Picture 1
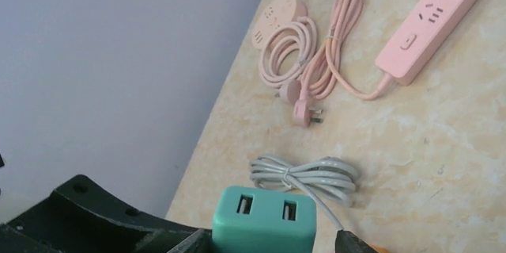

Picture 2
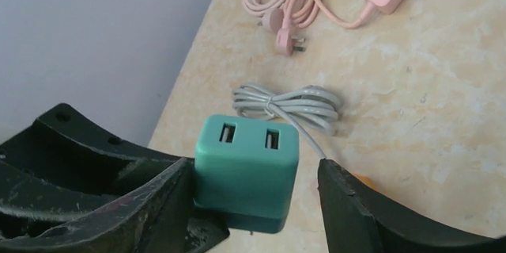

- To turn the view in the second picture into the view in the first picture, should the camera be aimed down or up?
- up
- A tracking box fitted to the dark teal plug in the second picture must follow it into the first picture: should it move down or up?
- down
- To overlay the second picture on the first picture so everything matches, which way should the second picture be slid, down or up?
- down
